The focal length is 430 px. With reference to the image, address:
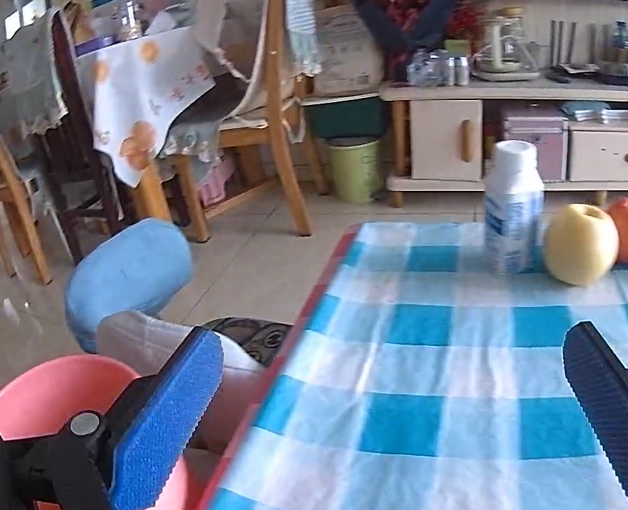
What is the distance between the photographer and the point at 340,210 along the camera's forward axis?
165.3 cm

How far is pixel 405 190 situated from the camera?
1.523m

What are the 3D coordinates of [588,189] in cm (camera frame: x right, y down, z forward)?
(93.6, -21.1, 126.4)

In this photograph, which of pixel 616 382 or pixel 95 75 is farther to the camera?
pixel 95 75

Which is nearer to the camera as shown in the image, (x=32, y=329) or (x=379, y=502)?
(x=379, y=502)

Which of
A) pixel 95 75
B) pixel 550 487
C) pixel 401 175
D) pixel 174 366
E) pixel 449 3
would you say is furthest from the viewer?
pixel 401 175

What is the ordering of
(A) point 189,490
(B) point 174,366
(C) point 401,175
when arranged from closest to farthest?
(B) point 174,366, (A) point 189,490, (C) point 401,175

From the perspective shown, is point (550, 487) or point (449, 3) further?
point (449, 3)

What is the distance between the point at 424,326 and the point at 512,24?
1.288 metres

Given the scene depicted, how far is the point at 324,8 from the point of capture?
4.923 ft

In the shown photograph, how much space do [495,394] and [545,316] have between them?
0.106 m

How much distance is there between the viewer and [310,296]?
464 mm

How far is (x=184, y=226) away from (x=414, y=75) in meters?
1.073

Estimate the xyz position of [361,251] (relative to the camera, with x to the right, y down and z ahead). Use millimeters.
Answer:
(56, -4, 512)

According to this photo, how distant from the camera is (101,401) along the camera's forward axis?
1.093 feet

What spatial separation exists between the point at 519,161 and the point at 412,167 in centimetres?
115.2

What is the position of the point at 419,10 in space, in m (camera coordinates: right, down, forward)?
(0.323, -0.801, 1.227)

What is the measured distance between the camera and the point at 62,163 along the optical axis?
1374 millimetres

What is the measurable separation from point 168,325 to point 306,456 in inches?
7.95

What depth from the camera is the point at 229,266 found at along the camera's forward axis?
1460mm

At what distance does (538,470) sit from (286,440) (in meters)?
0.177

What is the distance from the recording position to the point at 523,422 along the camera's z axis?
0.270 metres

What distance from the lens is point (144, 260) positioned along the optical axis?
64.5 cm
